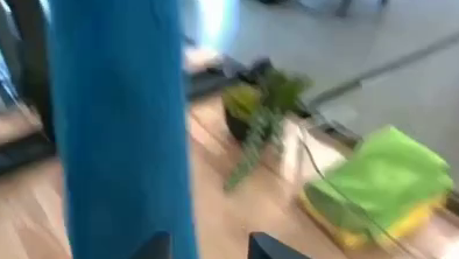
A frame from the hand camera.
To grasp the lime green towel @ (390, 177), what opening width is needed?
About 9.7cm.

How much distance separates the camera from the lime green towel @ (390, 177)?
About 44.7cm.

Need the lime green towel @ (390, 177)'s length.
About 15.2cm.

